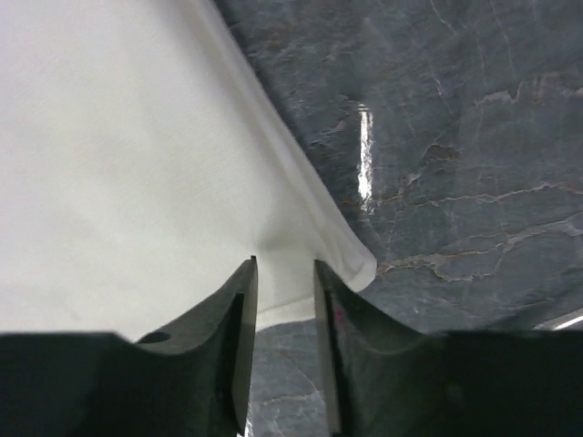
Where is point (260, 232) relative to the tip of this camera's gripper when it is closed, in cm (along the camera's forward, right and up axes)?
(1.4, -1.2, 1.5)

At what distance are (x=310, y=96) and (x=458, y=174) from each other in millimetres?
70

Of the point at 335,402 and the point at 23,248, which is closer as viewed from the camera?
the point at 335,402

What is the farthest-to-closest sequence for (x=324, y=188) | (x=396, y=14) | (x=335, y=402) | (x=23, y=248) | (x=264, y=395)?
(x=264, y=395), (x=23, y=248), (x=324, y=188), (x=396, y=14), (x=335, y=402)

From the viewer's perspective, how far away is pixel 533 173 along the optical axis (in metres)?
0.146

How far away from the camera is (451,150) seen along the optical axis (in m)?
0.145

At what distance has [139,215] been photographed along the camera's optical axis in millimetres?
166

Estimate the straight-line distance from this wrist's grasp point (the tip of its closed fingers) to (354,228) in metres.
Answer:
0.037

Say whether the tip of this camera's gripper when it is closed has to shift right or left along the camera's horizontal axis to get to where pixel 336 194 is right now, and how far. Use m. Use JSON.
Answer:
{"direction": "right", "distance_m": 0.022}

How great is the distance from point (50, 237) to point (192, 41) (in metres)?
0.117

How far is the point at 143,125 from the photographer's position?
150 mm

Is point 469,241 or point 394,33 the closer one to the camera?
point 394,33

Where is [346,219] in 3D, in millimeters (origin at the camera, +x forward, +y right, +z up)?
(159, 25, 0)

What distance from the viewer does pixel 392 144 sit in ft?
0.478

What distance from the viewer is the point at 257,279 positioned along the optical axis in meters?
0.165

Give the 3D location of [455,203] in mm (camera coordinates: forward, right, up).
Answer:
(153, 71, 7)

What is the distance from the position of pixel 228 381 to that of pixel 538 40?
0.511 feet

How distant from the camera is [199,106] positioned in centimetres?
14.4

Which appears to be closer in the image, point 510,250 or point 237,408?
point 237,408

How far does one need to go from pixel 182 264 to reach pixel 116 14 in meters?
0.109

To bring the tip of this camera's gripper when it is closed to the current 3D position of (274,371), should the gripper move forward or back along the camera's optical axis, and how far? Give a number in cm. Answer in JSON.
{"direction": "forward", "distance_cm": 4.7}

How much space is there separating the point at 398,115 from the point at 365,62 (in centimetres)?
2.4

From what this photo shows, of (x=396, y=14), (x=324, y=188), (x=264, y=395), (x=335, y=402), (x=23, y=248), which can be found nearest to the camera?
(x=335, y=402)

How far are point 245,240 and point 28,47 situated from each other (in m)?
0.118

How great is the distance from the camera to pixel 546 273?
6.39 inches

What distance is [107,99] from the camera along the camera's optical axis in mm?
147

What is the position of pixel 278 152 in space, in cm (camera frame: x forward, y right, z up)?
(14.8, -0.5, 2.8)
